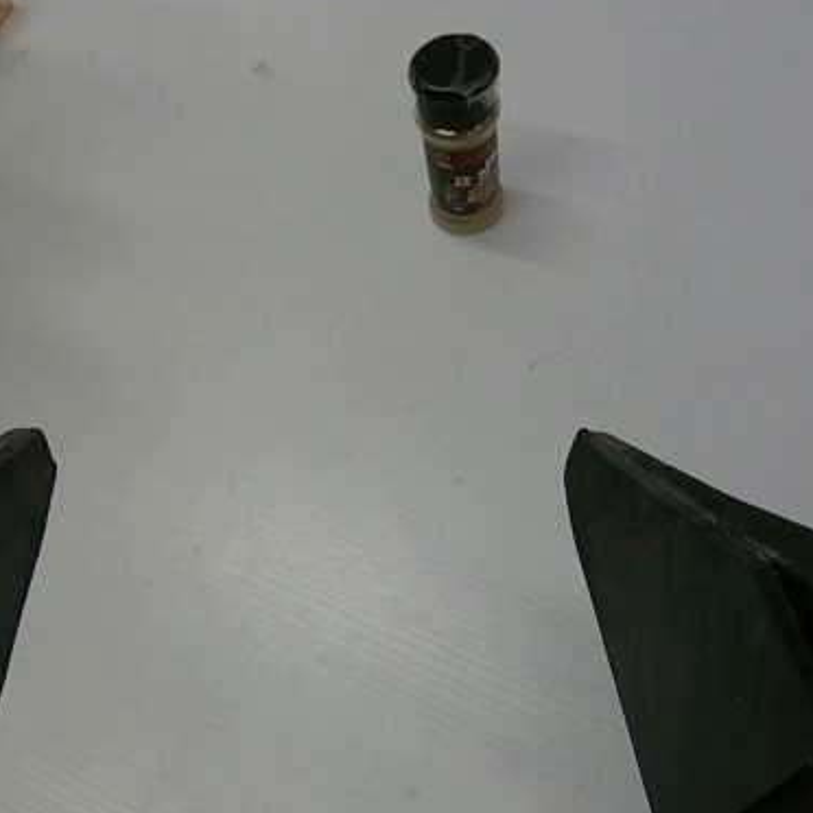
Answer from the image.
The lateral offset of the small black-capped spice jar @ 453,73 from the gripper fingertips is 6 centimeters right.
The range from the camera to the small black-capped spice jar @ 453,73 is 38 centimeters.
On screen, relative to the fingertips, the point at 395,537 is lower.
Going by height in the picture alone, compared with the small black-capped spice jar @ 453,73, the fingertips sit lower.
